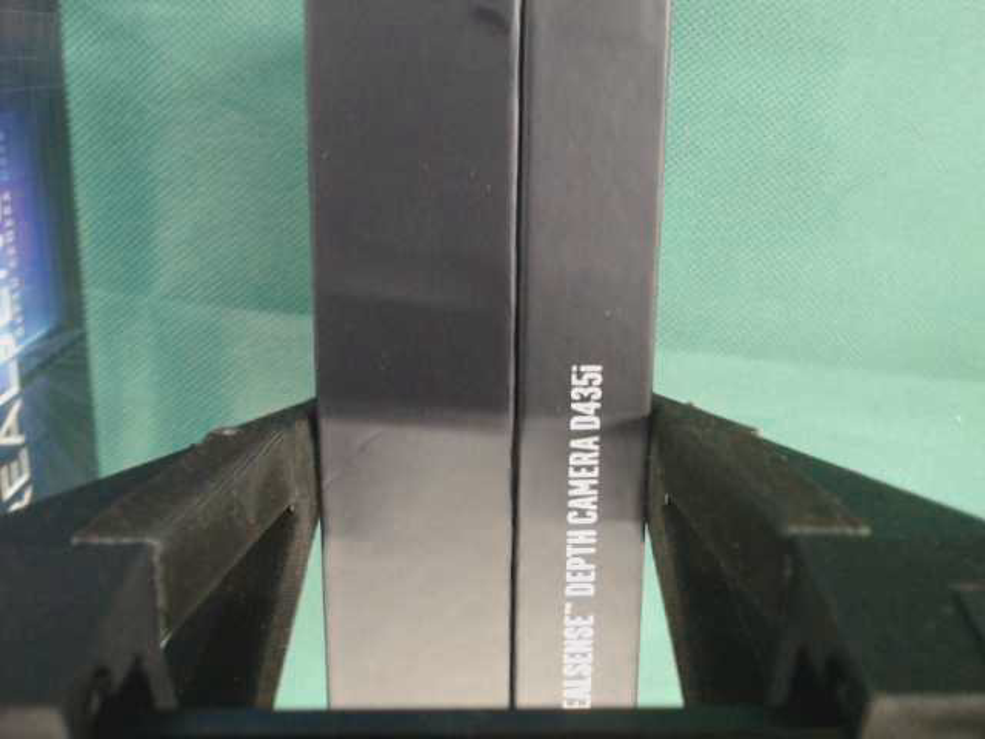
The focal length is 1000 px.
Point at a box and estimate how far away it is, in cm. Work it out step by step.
Pixel: (593, 54)
Edge pixels: (520, 352), (652, 355)
Apparent span = sqrt((652 - 520)^2 + (355 - 352)^2) = 132 px
True span: about 1.9 cm
Depth = focal length * true span / apparent span = 1000 * 1.9 / 132 = 14.4 cm
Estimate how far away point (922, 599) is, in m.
0.085
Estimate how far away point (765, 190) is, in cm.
23.8
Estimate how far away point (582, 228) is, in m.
0.139
